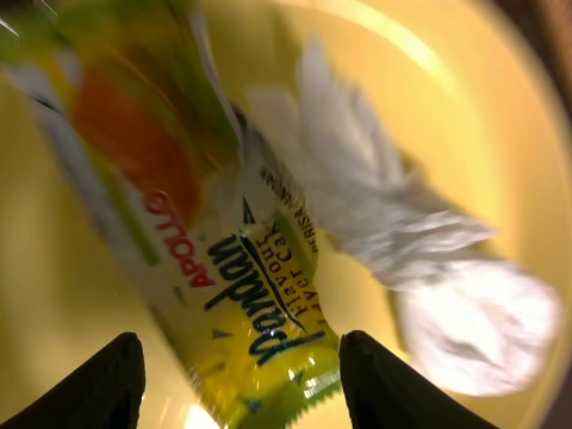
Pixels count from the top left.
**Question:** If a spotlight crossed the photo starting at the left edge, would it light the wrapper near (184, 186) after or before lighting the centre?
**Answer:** Before

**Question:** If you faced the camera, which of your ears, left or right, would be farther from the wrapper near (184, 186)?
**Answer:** Left

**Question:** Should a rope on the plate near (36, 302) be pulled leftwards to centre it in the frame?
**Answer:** No

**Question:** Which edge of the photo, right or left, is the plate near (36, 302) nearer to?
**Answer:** Left

